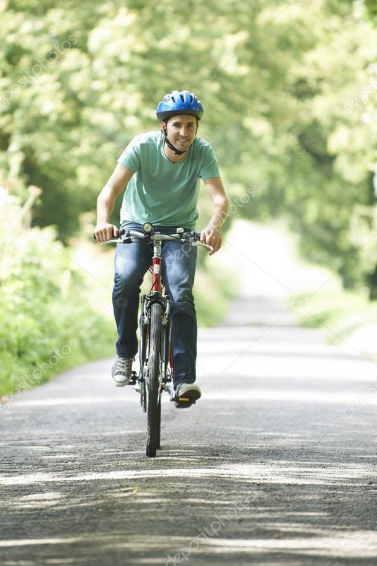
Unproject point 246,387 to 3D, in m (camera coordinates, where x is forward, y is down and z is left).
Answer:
(22.86, 1.09, -0.61)

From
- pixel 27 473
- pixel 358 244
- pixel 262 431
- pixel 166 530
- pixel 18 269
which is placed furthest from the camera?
pixel 358 244

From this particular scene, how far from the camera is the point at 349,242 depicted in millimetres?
79098

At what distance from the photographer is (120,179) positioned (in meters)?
14.1

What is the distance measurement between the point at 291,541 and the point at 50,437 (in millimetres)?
6152

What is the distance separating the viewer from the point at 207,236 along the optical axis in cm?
1349

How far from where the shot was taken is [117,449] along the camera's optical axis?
46.0ft

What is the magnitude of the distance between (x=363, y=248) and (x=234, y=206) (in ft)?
18.8

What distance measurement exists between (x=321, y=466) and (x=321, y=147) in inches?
2172

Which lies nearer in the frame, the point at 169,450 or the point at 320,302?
the point at 169,450

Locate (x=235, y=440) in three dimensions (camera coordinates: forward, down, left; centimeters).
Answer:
(1506, 108, -32)

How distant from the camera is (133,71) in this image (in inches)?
1715

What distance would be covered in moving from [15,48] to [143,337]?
106 feet

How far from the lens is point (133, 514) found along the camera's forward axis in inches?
400

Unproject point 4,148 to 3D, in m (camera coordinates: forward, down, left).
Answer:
(50.95, -3.13, 4.27)

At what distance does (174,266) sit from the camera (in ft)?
45.7

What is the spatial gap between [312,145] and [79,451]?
54576 mm

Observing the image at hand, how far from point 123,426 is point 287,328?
42283 millimetres

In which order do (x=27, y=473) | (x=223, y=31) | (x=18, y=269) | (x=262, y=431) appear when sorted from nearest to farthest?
(x=27, y=473) → (x=262, y=431) → (x=18, y=269) → (x=223, y=31)

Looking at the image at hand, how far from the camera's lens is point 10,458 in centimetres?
1356

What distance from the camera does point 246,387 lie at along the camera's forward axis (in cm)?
2286

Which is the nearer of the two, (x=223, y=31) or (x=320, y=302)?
(x=223, y=31)

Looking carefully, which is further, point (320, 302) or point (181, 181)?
point (320, 302)
